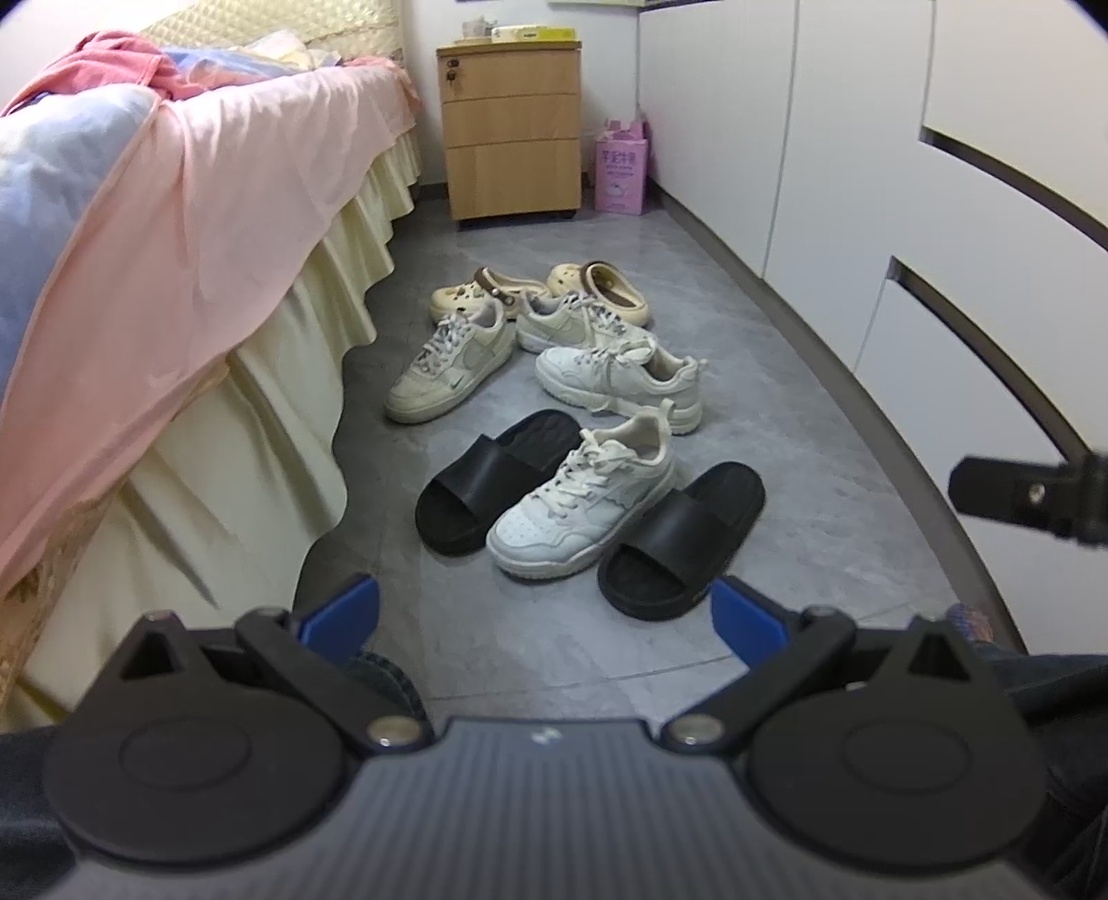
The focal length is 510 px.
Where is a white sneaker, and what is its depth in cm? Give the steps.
Pixel: (621, 470)
Endpoints: (506, 571), (666, 423)
Span in pixels = sqrt((666 - 506)**2 + (571 - 423)**2) = 218 px
True span ~ 27.7 cm
Depth = focal length * true span / span in pixels = 510 * 27.7 / 218 = 64.8 cm
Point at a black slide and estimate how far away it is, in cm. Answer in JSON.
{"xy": [656, 573], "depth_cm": 60.8}
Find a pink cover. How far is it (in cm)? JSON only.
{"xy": [221, 198], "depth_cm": 37.1}
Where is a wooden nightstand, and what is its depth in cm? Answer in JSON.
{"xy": [510, 98], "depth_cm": 117.9}
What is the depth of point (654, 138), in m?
1.469
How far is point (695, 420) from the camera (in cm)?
78.8
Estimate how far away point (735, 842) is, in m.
0.040
